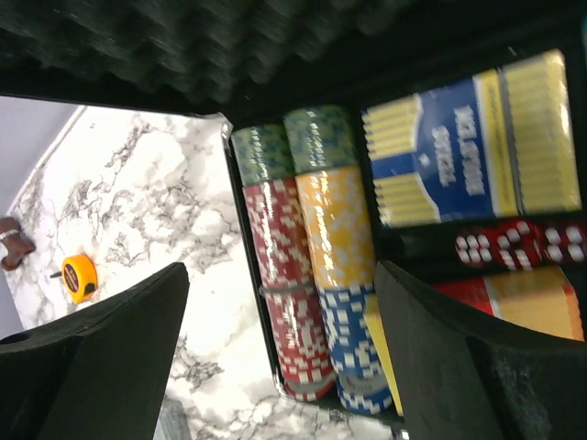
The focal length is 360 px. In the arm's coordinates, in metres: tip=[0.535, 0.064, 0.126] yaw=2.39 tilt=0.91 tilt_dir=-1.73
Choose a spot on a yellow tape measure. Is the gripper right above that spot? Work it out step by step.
Yellow tape measure: pixel (78, 274)
Spot straight below the gripper: (352, 241)
Offset right in the image: about -0.399 m
Offset up in the image: about -0.093 m
Image right, in the arm's axes = (cos(yaw), sin(yaw)) = (cos(2.39), sin(2.39)) = (-0.731, 0.683)
Image up, in the arm's axes = (-sin(yaw), cos(yaw)) = (-0.683, -0.731)
Move = offset right * image right + offset up * image up = -0.399 * (-0.731, 0.683) + (-0.093) * (-0.683, -0.731) = (0.355, -0.205) m
Target = tip + move = (0.535, 0.064) + (0.355, -0.205) = (0.890, -0.141) m
Length of the move = sqrt(0.355^2 + (-0.205)^2) = 0.410 m
Lined up (within 0.02 m)? 0.410 >= 0.02, so no
